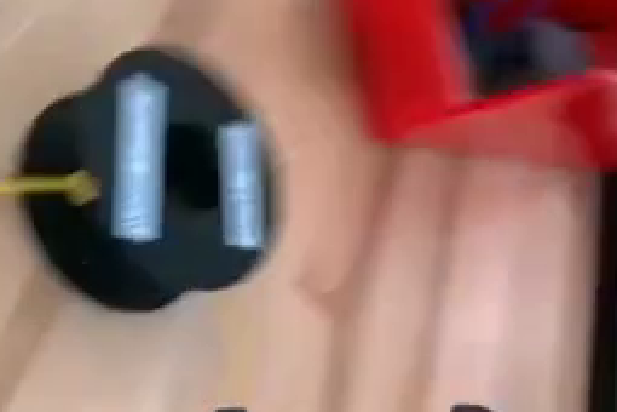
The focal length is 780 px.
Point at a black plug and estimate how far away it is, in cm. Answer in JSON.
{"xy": [146, 182], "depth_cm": 20.0}
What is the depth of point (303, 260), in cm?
28.9
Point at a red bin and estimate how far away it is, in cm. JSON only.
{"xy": [531, 10], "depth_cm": 39.0}
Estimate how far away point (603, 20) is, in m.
0.445
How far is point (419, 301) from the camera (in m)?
0.339
